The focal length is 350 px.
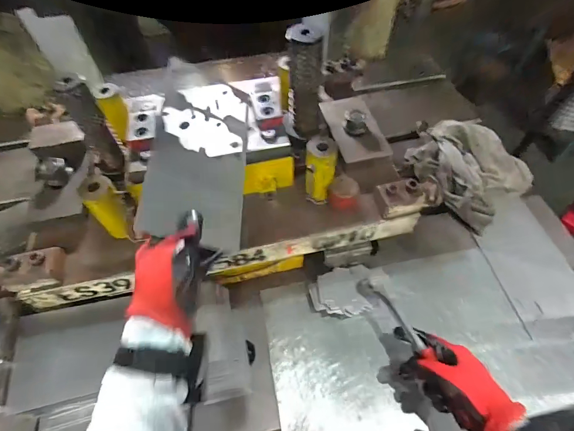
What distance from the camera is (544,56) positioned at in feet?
6.592

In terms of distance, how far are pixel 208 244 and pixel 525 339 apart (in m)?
0.507

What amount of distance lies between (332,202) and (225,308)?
9.06 inches

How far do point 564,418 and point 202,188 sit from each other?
1.447 meters

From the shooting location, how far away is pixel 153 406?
285mm

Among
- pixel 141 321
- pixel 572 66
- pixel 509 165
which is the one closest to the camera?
pixel 141 321

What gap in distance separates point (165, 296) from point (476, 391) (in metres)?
0.357

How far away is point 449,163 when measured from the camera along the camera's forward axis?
69.3 cm

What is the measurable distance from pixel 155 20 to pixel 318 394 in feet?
4.209

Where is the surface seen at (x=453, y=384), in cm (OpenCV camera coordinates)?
(19.1, 19.5, 39.9)

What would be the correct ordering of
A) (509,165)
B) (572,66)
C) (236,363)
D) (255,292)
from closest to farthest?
(236,363) < (255,292) < (509,165) < (572,66)

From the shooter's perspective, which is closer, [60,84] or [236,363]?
[60,84]

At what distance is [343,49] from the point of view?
3.119 feet

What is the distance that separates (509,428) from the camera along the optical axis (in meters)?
0.365

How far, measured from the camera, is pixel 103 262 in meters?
0.520

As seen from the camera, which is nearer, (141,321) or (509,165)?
(141,321)

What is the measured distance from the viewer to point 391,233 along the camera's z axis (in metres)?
0.547

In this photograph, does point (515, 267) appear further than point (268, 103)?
Yes

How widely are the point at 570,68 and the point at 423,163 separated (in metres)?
1.916

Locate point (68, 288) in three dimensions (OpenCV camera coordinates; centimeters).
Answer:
(-30.0, 9.9, 47.6)

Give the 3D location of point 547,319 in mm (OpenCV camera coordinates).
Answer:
(414, 166, 552)

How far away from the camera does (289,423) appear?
0.485 metres

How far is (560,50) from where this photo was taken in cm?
208.0
